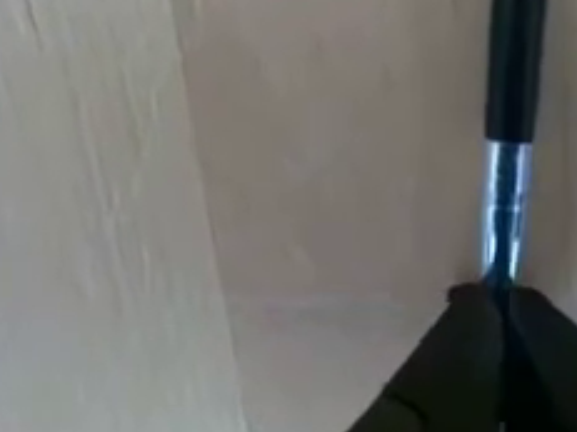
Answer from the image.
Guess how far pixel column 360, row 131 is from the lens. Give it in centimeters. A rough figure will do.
It's roughly 10 centimeters from the lens.
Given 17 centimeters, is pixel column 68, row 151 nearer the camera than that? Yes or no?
Yes
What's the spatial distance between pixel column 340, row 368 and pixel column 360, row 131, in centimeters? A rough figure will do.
About 3 centimeters, straight-line.
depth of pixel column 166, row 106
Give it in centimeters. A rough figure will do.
Roughly 10 centimeters from the viewpoint.
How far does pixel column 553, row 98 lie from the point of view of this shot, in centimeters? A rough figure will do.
9 centimeters.
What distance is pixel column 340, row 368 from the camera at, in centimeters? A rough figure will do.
Somewhere near 11 centimeters.
